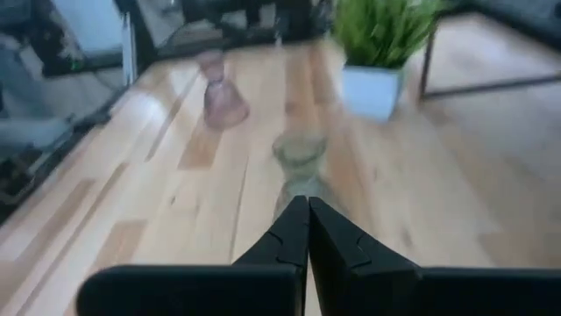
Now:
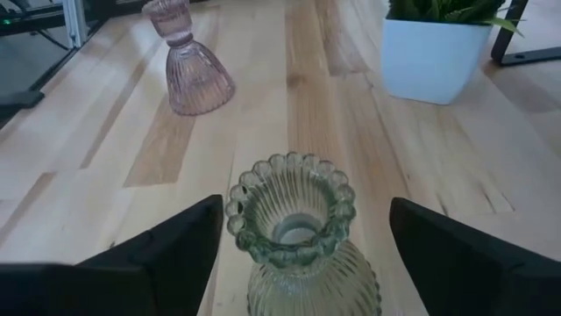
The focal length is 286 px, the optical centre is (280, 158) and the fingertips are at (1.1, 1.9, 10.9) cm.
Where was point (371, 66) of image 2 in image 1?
[342, 97]
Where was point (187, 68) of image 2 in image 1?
[219, 97]
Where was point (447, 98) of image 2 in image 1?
[385, 117]
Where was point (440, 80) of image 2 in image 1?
[379, 104]
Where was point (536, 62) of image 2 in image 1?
[443, 95]
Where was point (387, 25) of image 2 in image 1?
[345, 69]
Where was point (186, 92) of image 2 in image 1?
[217, 113]
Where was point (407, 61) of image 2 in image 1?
[359, 92]
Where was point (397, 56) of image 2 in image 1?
[353, 89]
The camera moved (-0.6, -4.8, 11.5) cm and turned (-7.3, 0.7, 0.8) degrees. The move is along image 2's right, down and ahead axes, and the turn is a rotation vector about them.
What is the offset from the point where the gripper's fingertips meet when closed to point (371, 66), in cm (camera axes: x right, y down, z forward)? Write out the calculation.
In image 1: (342, 97)
Lens distortion: small
Corrected for the turn = (342, 97) rotated by (7.3, -0.7, -0.8) degrees = (339, 57)
Shift in x = 339 - 371 = -32 px
Pixels from centre = 339 - 280 = 59 px
Depth = (focal length · move right - pixels from centre · move ahead) / shift = (286 · (-0.6) - 59 · 11.5) / (-32) = (-171.6 - 678.5) / (-32) = -850.1 / (-32) = 26.6 cm
Right of the camera = (x - centre x) · depth / focal length = (371 - 280) · 26.6 / 286 = 8.5 cm
Down from the camera = (y - centre y) · depth / focal length = (66 - 158) · 26.6 / 286 = -8.6 cm
From the fingertips = (right, down, depth) - fingertips = (8.5, -8.6, 26.6) - (1.1, 1.9, 10.9) = (7.4, -10.5, 15.7) cm
Between the fingers? no
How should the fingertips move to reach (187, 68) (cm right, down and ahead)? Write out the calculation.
In image 1: (219, 97)
Lens distortion: small
Corrected for the turn = (219, 97) rotated by (7.3, -0.7, -0.8) degrees = (212, 58)
Shift in x = 212 - 187 = 25 px
Pixels from centre = 212 - 280 = -68 px
Depth = (focal length · move right - pixels from centre · move ahead) / shift = (286 · (-0.6) - (-68) · 11.5) / 25 = (-171.6 - (-782)) / 25 = 610.4 / 25 = 24.4 cm
Right of the camera = (x - centre x) · depth / focal length = (187 - 280) · 24.4 / 286 = -7.9 cm
Down from the camera = (y - centre y) · depth / focal length = (68 - 158) · 24.4 / 286 = -7.7 cm
From the fingertips = (right, down, depth) - fingertips = (-7.9, -7.7, 24.4) - (1.1, 1.9, 10.9) = (-9.0, -9.6, 13.5) cm
Between the fingers? no
